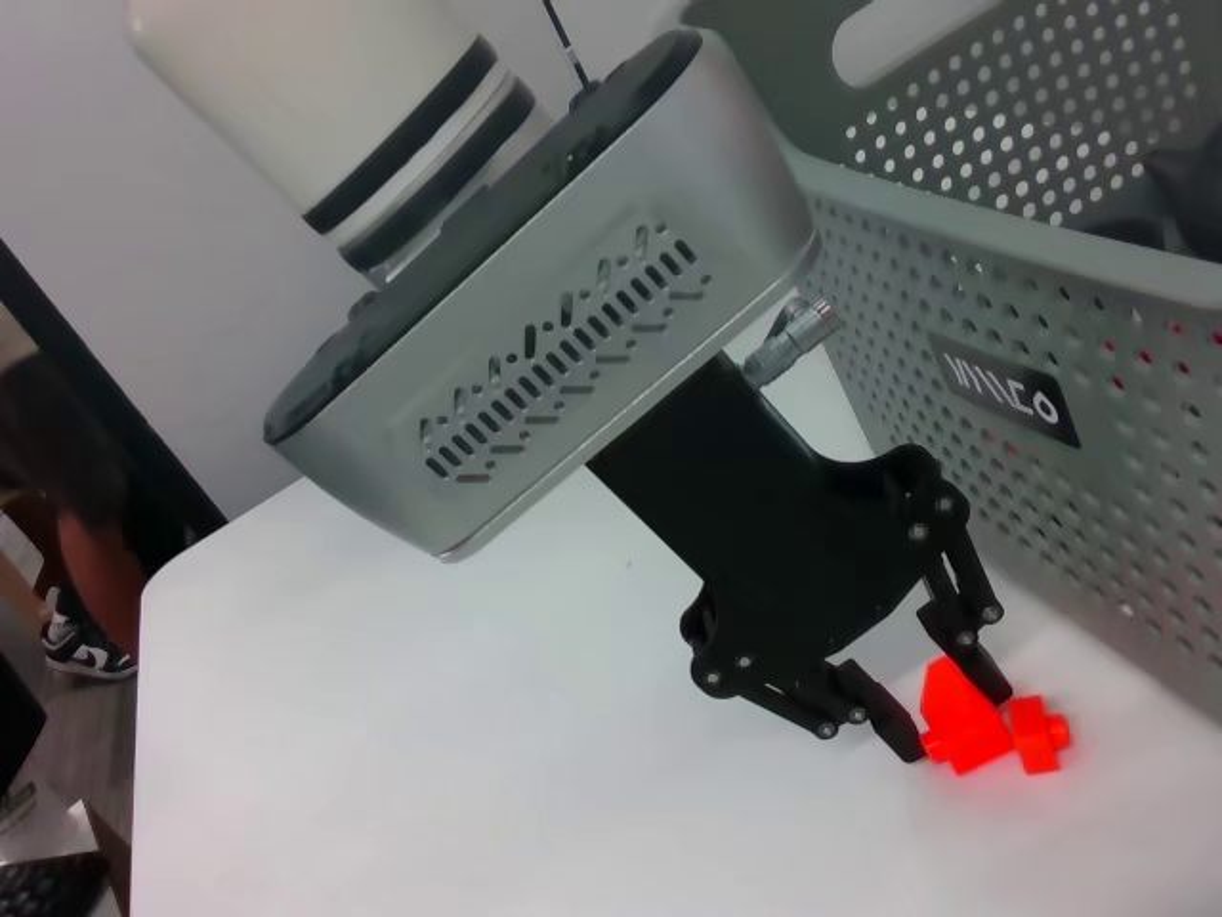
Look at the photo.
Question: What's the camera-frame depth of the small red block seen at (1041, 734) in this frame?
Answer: approximately 325 mm

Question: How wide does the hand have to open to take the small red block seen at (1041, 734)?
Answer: approximately 15 mm

